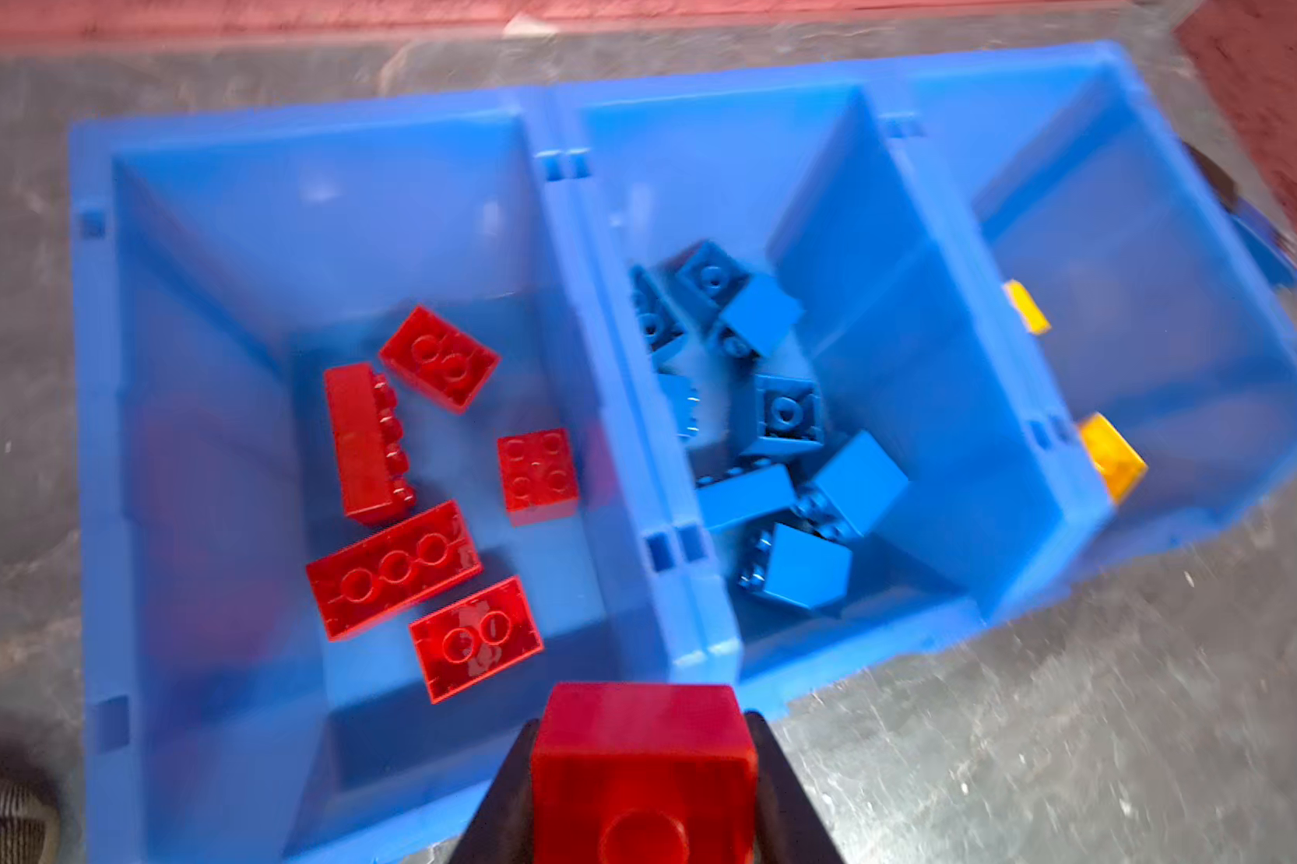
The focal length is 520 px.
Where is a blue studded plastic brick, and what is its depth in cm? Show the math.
Position in the image: (794, 571)
Edge pixels: (787, 605), (808, 533)
Apparent size = √((808 - 787)² + (605 - 533)²) = 75 px
True size ≈ 3.3 cm
Depth = focal length × true size / apparent size = 520 × 3.3 / 75 = 22.9 cm
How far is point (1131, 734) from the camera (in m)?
0.289
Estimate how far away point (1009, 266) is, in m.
0.340
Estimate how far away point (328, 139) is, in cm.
18.0
